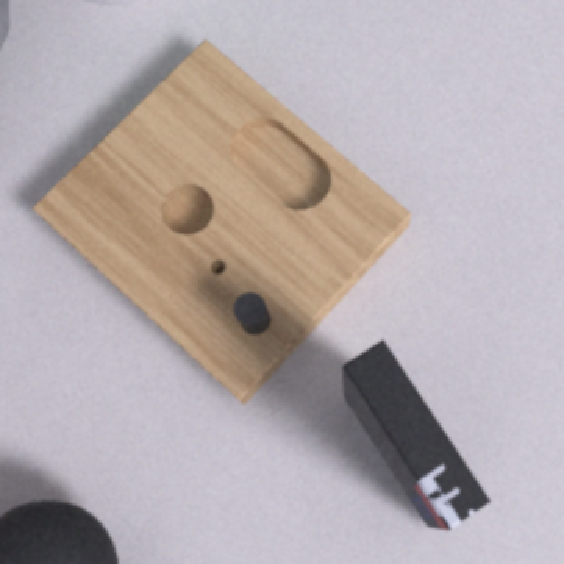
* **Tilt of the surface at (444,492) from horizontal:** 0°
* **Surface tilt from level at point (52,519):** 53°
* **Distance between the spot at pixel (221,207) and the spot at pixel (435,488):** 5 inches
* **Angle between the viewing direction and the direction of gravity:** 13°
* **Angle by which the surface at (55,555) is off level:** 30°
